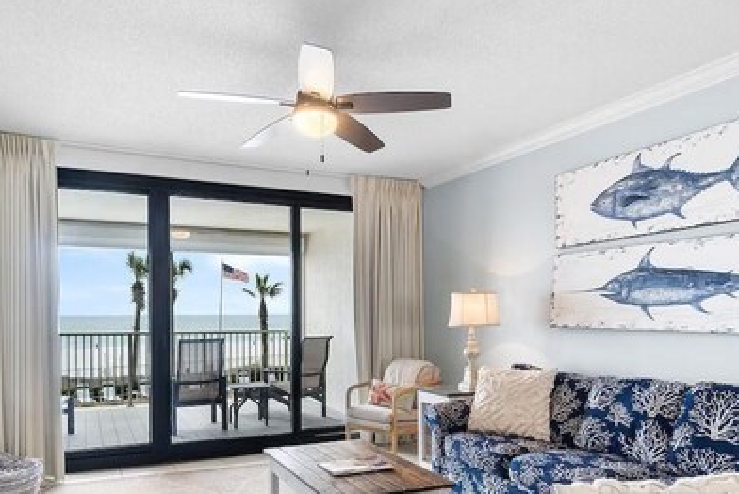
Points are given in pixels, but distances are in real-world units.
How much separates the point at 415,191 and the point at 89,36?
11.5 ft

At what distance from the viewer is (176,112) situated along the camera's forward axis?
11.6 feet

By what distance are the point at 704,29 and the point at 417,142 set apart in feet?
6.50

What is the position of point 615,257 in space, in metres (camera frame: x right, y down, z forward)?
(1.56, 0.09, 3.67)

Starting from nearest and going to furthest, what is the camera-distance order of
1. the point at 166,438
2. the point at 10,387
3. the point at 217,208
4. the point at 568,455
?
the point at 568,455
the point at 10,387
the point at 166,438
the point at 217,208

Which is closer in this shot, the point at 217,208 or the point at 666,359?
the point at 666,359

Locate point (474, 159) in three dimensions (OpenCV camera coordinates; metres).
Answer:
(0.88, -0.73, 4.90)

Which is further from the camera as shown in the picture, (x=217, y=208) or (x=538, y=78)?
(x=217, y=208)

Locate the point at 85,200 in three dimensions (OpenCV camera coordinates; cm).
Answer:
(-244, -39, 448)

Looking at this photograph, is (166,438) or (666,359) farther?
(166,438)

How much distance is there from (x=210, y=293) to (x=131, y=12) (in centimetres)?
303

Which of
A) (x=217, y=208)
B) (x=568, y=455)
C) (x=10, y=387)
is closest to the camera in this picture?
(x=568, y=455)

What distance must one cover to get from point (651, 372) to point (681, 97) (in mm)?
1631

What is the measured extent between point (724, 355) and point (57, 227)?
174 inches

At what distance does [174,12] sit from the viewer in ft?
7.97

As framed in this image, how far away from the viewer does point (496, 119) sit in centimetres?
396

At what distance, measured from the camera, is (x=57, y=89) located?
3133 millimetres

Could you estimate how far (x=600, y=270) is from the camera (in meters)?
3.75

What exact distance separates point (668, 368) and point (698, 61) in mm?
1708

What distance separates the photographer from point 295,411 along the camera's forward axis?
4.91 metres

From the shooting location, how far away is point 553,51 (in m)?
2.99

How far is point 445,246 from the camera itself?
17.3ft

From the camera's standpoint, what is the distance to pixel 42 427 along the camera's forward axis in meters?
3.66
